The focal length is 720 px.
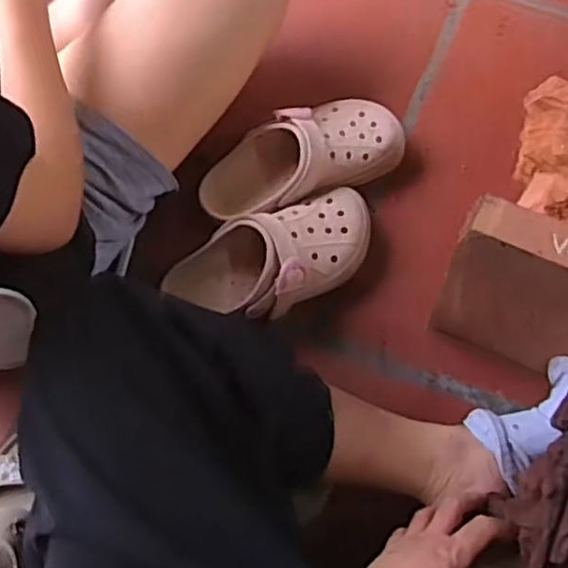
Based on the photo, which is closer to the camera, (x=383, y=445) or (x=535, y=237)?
(x=535, y=237)

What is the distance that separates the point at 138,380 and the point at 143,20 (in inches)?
15.40

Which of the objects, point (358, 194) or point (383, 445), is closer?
point (383, 445)

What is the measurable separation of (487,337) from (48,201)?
17.78 inches

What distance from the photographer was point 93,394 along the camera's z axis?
537 mm

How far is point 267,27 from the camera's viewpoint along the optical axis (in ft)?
2.601

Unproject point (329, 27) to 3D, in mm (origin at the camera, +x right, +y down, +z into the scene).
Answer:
(62, -345, 959)

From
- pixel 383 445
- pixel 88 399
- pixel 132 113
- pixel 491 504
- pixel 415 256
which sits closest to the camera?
pixel 88 399

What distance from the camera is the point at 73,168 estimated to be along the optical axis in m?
0.673

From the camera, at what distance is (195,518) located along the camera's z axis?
524mm

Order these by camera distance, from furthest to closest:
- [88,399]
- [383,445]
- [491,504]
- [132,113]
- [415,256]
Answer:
[415,256], [132,113], [383,445], [491,504], [88,399]

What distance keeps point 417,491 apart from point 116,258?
41.1 cm

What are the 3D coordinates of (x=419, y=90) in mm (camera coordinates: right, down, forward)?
(172, -245, 901)

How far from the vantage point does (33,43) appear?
0.690m

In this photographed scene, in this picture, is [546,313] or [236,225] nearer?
[546,313]

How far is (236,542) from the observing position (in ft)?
1.727

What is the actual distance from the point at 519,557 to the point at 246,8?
1.948ft

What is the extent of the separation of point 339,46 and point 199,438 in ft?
2.001

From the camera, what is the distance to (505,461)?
67.7 cm

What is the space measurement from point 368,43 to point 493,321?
42.8 cm

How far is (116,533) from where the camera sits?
0.513 metres

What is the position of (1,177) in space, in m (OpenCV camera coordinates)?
(-0.208, -0.079, 0.542)

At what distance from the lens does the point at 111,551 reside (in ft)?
1.671
